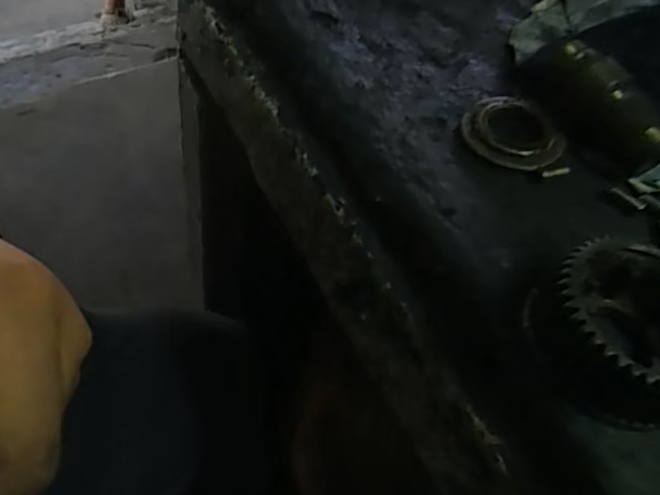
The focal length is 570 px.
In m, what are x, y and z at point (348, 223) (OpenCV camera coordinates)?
(0.008, -0.012, 0.279)

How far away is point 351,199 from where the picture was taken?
0.279 metres

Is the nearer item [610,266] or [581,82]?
[610,266]

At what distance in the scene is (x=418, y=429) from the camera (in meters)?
0.269

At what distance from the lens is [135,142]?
4.537 ft

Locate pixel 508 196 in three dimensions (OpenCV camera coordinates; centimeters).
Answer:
(8.0, -2.3, 26.8)

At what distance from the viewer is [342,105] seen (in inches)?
11.40

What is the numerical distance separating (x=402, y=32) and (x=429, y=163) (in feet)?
0.342

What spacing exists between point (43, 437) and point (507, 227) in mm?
206

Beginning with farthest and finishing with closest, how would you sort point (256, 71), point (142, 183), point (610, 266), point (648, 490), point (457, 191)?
1. point (142, 183)
2. point (256, 71)
3. point (457, 191)
4. point (610, 266)
5. point (648, 490)

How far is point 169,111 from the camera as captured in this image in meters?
1.401

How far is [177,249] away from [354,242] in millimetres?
956

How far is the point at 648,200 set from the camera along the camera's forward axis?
27.4cm

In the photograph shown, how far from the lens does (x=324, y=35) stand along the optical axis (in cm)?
32.1

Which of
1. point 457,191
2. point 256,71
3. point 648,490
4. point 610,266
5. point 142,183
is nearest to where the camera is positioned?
point 648,490

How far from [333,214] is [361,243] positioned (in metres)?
0.023

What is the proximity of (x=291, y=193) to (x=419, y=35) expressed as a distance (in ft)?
0.392

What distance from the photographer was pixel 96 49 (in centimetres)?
185.9

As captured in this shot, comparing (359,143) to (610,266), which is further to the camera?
(359,143)

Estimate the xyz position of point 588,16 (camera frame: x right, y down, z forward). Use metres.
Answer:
(0.148, -0.134, 0.345)

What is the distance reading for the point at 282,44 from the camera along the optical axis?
0.320 metres

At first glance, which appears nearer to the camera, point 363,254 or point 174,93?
point 363,254

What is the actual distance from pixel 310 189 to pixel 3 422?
210 mm
